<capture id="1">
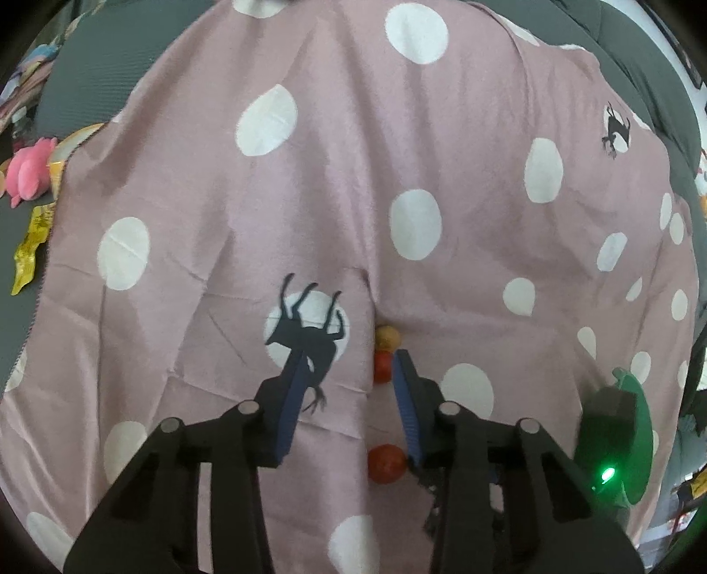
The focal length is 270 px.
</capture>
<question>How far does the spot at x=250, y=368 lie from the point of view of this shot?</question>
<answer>Close to 19.6 centimeters.</answer>
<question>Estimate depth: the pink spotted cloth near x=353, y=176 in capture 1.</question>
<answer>Depth: 21.2 centimeters.</answer>
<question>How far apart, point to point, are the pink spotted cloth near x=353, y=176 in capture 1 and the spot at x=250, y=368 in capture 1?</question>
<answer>Estimated: 17.6 centimeters.</answer>
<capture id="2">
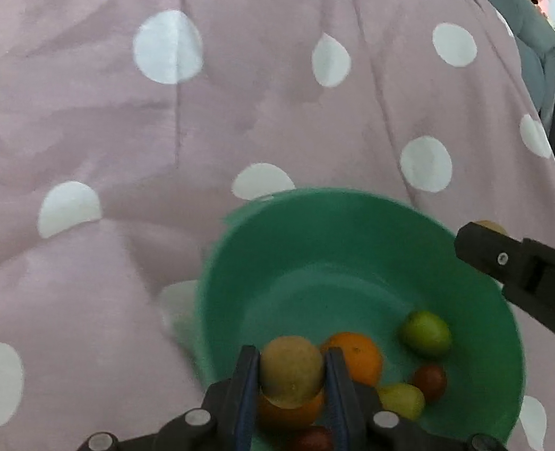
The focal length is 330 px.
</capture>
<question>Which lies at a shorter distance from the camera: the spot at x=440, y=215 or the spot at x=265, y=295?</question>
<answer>Pretty sure it's the spot at x=265, y=295.</answer>
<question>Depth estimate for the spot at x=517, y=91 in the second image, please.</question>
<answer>Somewhere near 35.3 centimeters.</answer>
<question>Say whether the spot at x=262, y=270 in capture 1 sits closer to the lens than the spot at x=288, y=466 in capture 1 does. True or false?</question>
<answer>False.</answer>
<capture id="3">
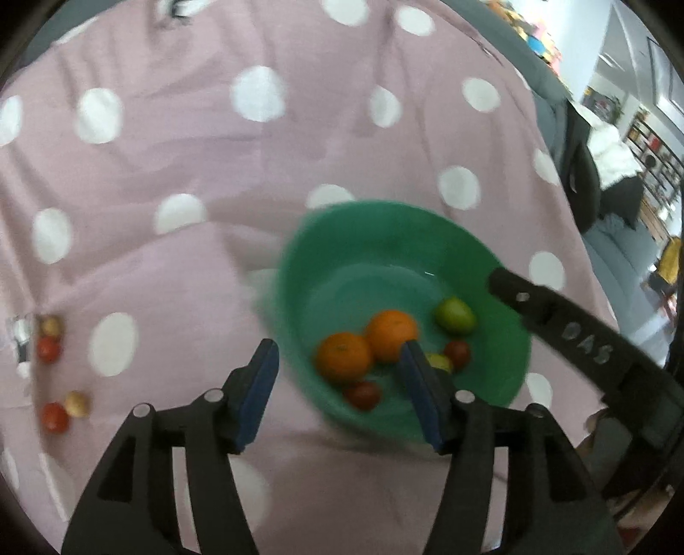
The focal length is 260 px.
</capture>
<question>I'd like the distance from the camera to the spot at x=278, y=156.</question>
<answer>That's 30.8 centimeters.</answer>
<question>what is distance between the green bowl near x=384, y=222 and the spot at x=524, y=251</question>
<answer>roughly 25.0 centimeters</answer>
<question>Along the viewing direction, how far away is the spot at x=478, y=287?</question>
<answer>I'd say 23.6 centimeters.</answer>
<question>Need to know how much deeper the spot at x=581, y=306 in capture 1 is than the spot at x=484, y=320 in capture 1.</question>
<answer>By about 7.5 centimeters.</answer>
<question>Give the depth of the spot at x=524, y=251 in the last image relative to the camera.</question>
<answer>Roughly 33.0 centimeters from the viewpoint.</answer>
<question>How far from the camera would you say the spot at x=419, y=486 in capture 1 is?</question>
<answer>17.4 centimeters.</answer>
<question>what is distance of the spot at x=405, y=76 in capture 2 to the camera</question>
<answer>I'd estimate 36.0 centimeters.</answer>
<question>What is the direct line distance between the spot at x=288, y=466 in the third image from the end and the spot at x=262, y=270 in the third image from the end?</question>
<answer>Around 15.6 centimeters.</answer>
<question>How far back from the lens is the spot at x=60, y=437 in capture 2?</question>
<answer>The spot at x=60, y=437 in capture 2 sits about 14.6 centimeters away.</answer>
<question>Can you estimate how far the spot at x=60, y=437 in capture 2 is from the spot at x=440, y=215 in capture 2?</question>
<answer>Around 41.8 centimeters.</answer>
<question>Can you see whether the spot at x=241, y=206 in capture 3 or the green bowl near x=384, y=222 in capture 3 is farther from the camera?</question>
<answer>The spot at x=241, y=206 in capture 3 lies farther out.</answer>
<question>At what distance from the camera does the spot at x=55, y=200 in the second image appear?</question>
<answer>Somewhere near 26.7 centimeters.</answer>
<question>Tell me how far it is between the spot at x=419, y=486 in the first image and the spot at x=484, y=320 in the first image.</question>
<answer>About 17.7 centimeters, straight-line.</answer>
